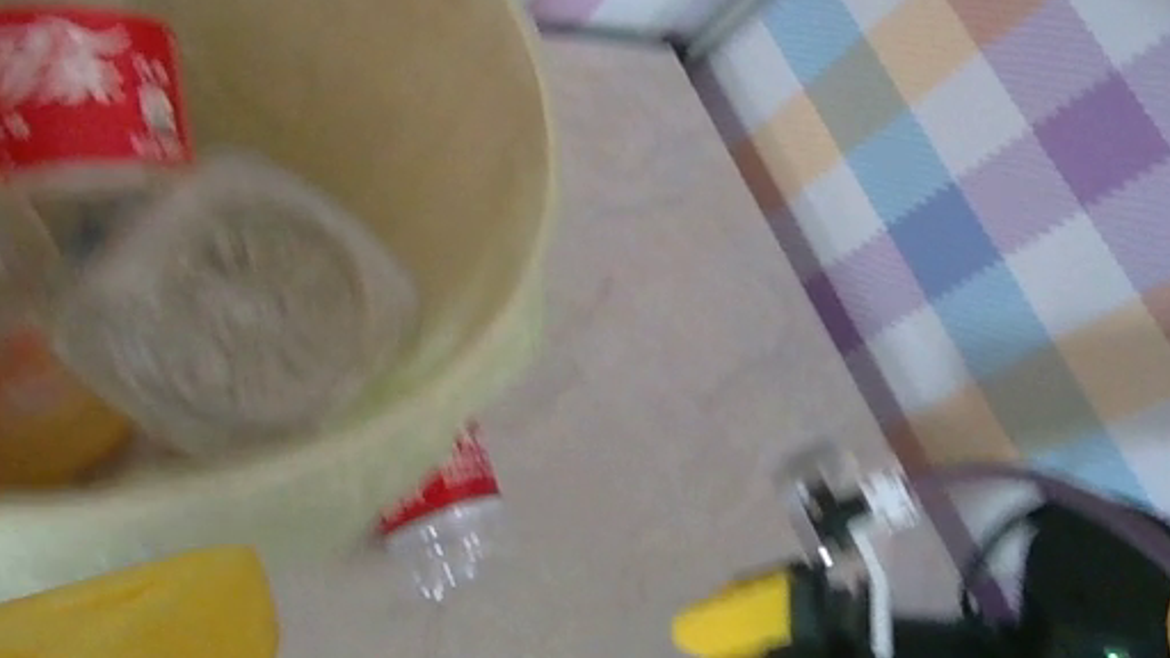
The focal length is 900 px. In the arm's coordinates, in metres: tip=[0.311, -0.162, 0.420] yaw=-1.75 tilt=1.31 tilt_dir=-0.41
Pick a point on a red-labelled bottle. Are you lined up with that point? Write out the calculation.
Red-labelled bottle: at (85, 92)
Spot straight below the gripper: below the image
Error right in the image ≈ -0.099 m
Error up in the image ≈ 0.169 m
Image right, in the arm's axes = (cos(yaw), sin(yaw)) = (cos(-1.75), sin(-1.75)) = (-0.178, -0.984)
Image up, in the arm's axes = (-sin(yaw), cos(yaw)) = (0.984, -0.178)
Move = error right × image right + error up × image up = -0.099 × (-0.178, -0.984) + 0.169 × (0.984, -0.178) = (0.184, 0.067) m
Target = tip + move = (0.311, -0.162) + (0.184, 0.067) = (0.495, -0.095) m
Length of the move = √(0.184² + 0.067²) = 0.196 m
Lined up (within 0.02 m)? 0.196 ≥ 0.02, so no
